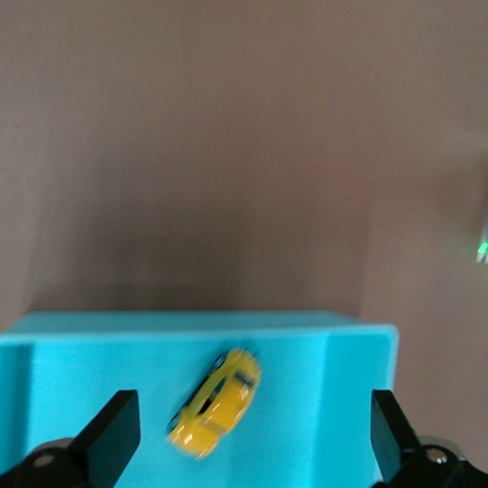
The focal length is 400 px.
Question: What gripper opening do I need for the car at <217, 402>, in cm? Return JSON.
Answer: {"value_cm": 4.7}

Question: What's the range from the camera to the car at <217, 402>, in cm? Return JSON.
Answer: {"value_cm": 34.5}

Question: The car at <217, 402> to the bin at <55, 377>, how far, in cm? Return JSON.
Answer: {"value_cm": 13.7}

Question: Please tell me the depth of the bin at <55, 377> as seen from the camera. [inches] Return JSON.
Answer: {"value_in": 12.9}

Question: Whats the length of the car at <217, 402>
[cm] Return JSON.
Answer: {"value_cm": 10.3}

